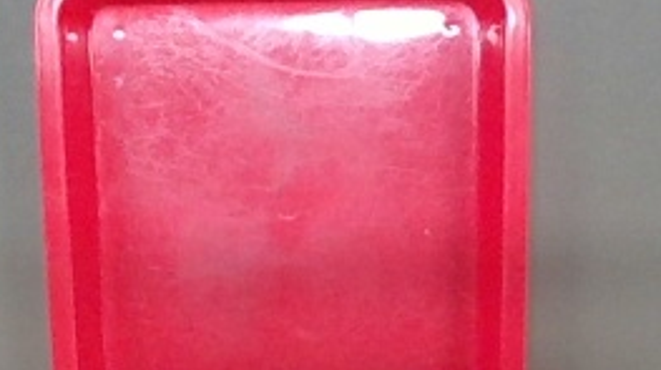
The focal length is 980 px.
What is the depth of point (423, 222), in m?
0.559
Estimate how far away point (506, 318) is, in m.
0.544
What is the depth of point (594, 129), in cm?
55.2
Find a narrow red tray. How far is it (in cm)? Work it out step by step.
Pixel: (280, 245)
Edges: (46, 253), (529, 245)
Span in pixels = sqrt((529 - 46)**2 + (253 - 245)**2) = 483 px
Real span ~ 26.5 cm
Distance from the camera = focal length * real span / span in pixels = 980 * 26.5 / 483 = 53.8 cm
